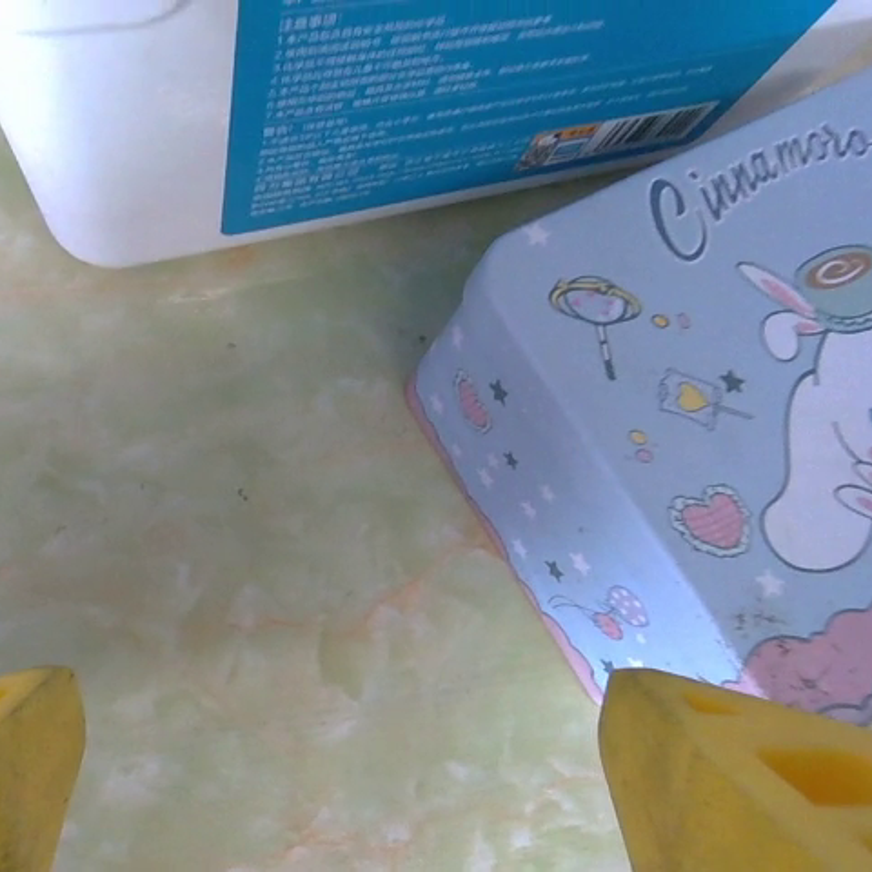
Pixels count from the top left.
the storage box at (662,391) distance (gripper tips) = 106 millimeters
